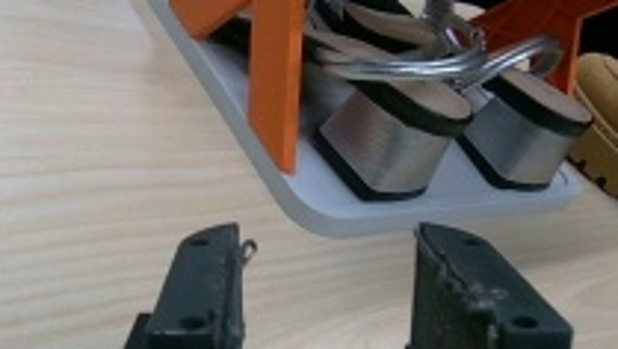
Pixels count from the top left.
Could you estimate how far the surface at (291, 229) is from the camera?
A) 457 millimeters
B) 718 millimeters
C) 291 millimeters
D) 1127 millimeters
Answer:
C
Could you estimate how far the surface at (347, 146) is from the camera?
A) 316 millimeters
B) 162 millimeters
Answer:
A
Could you estimate how far the surface at (167, 155) is from the camera?
A) 503 millimeters
B) 292 millimeters
C) 868 millimeters
Answer:
B
Could you estimate how far the surface at (306, 276) is from the camera?
A) 526 millimeters
B) 271 millimeters
C) 1020 millimeters
Answer:
B
Could you estimate how far the surface at (99, 270) is from the camera?
A) 1017 millimeters
B) 477 millimeters
C) 2167 millimeters
D) 224 millimeters
Answer:
D
